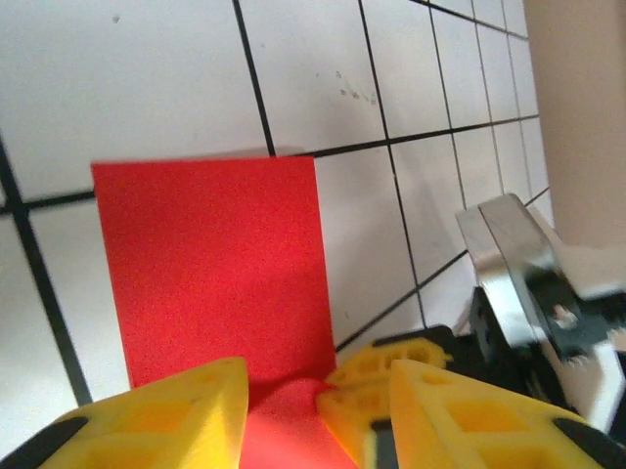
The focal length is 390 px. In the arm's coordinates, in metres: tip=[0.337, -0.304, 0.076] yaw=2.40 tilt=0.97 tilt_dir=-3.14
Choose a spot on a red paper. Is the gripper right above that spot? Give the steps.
Red paper: at (213, 241)
Going straight down, the gripper lands at: (179, 346)
Error right in the picture ≈ 0.012 m
Error up in the picture ≈ 0.040 m
Picture right, in the arm's axes = (cos(yaw), sin(yaw)) = (cos(2.40), sin(2.40)) = (-0.737, 0.675)
Picture up, in the arm's axes = (-sin(yaw), cos(yaw)) = (-0.675, -0.737)
Move = error right * picture right + error up * picture up = 0.012 * (-0.737, 0.675) + 0.040 * (-0.675, -0.737) = (-0.036, -0.021) m
Goal = tip + move = (0.337, -0.304) + (-0.036, -0.021) = (0.301, -0.325) m
Length of the move = sqrt((-0.036)^2 + (-0.021)^2) = 0.042 m
Lined up (within 0.02 m)? 0.042 >= 0.02, so no
